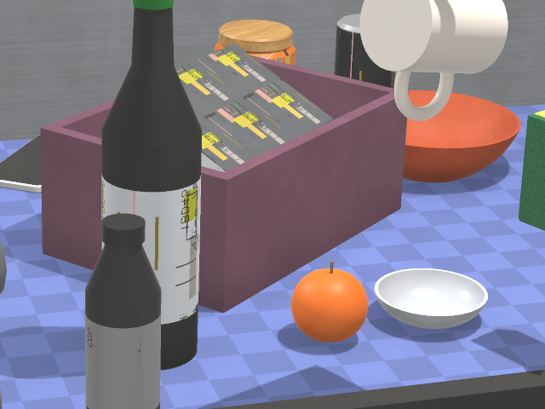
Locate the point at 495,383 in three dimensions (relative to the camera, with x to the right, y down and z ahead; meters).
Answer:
(0.140, 0.112, 1.058)

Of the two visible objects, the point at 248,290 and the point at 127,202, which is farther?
the point at 248,290

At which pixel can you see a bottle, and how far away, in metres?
(158, 173), 1.253 metres

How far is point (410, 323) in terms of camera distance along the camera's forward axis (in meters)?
1.385

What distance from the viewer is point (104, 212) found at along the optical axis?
4.226ft

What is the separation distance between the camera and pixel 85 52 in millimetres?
2108

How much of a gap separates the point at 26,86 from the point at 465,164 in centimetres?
66.5

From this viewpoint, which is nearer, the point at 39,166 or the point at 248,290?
the point at 248,290

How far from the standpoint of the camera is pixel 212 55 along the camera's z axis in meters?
1.577

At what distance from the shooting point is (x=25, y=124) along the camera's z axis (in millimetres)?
2119

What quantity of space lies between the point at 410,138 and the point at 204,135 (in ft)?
1.298

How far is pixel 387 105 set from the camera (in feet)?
5.163

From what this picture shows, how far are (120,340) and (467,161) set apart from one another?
609mm

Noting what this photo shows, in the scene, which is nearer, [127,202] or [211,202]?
[127,202]

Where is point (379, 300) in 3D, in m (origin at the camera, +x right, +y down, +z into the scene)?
(0.089, 0.080, 1.399)

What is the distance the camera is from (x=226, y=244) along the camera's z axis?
1392 millimetres

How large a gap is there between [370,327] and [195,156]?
0.775 ft

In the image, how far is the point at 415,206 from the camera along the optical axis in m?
1.655
